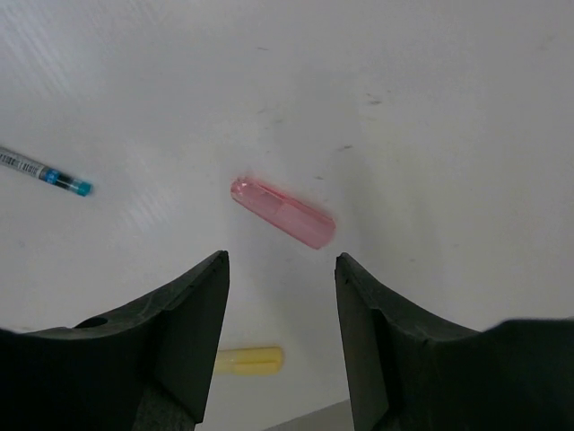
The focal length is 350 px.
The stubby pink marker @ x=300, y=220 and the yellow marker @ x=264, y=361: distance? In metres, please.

That's roughly 0.15 metres.

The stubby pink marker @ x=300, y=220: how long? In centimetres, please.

It's about 9 centimetres long.

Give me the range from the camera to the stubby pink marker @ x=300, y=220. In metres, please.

About 0.27 metres from the camera.

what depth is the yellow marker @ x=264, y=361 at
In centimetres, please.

33 centimetres, roughly.

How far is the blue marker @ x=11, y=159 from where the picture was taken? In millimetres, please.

It's 230 millimetres away.

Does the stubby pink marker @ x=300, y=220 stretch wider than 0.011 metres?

yes

